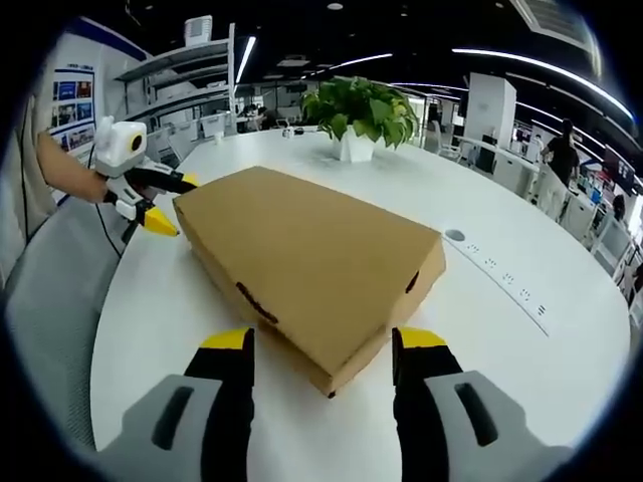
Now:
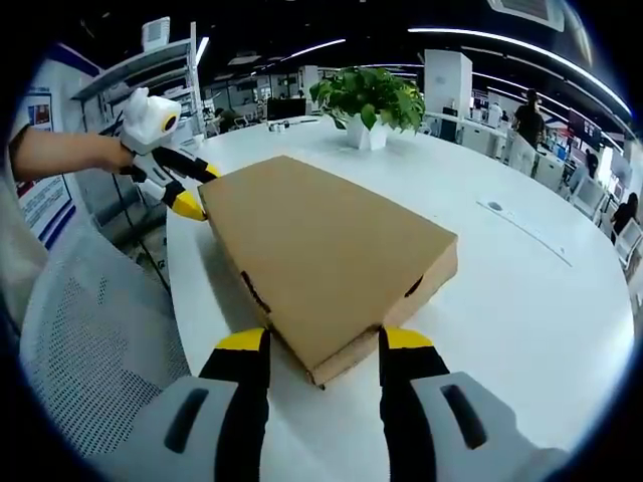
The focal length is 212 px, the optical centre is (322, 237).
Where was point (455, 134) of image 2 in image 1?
[492, 164]
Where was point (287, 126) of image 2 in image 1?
[301, 133]
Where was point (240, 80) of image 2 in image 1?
[290, 82]
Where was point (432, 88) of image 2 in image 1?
[474, 114]
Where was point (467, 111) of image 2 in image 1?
[507, 142]
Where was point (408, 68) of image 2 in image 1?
[454, 91]
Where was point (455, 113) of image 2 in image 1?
[494, 143]
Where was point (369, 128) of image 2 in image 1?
[340, 138]
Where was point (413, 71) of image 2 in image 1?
[457, 95]
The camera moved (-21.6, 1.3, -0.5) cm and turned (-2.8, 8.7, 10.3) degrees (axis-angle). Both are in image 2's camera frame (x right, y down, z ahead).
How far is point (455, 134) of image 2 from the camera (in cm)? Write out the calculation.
In image 1: (492, 164)
Lens distortion: too large to triangulate
Depth ≈ 375.7 cm
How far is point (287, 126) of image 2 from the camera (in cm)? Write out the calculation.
In image 1: (301, 133)
Lens distortion: too large to triangulate
Depth ≈ 114.7 cm
